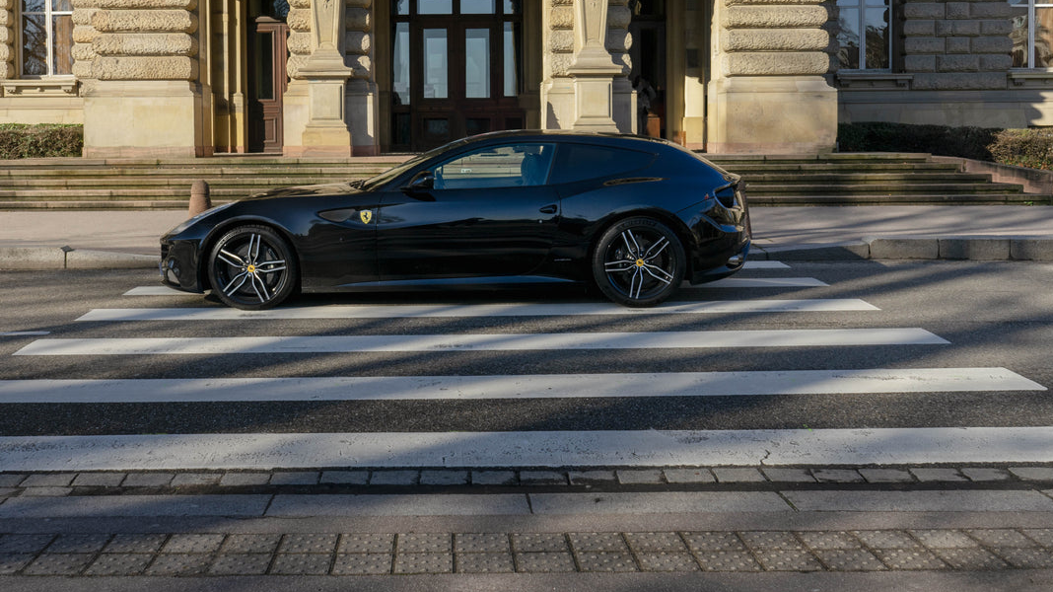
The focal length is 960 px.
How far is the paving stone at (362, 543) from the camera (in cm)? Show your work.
Edges: (339, 543), (393, 542)
Real size ~ 19.6 cm
Apparent size = sqrt((393 - 339)**2 + (543 - 542)**2) = 54 px
Distance from the camera = focal length * real size / apparent size = 960 * 19.6 / 54 = 348.4 cm
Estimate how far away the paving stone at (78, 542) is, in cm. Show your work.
Edges: (46, 550), (109, 535)
Real size ~ 23.6 cm
Apparent size = sqrt((109 - 46)**2 + (550 - 535)**2) = 65 px
Distance from the camera = focal length * real size / apparent size = 960 * 23.6 / 65 = 348.6 cm
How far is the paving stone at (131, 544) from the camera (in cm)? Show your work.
Edges: (104, 551), (166, 535)
Real size ~ 23.2 cm
Apparent size = sqrt((166 - 104)**2 + (551 - 535)**2) = 64 px
Distance from the camera = focal length * real size / apparent size = 960 * 23.2 / 64 = 348.0 cm
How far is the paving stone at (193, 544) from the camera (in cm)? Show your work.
Edges: (165, 544), (221, 543)
Real size ~ 20.4 cm
Apparent size = sqrt((221 - 165)**2 + (544 - 543)**2) = 56 px
Distance from the camera = focal length * real size / apparent size = 960 * 20.4 / 56 = 349.7 cm
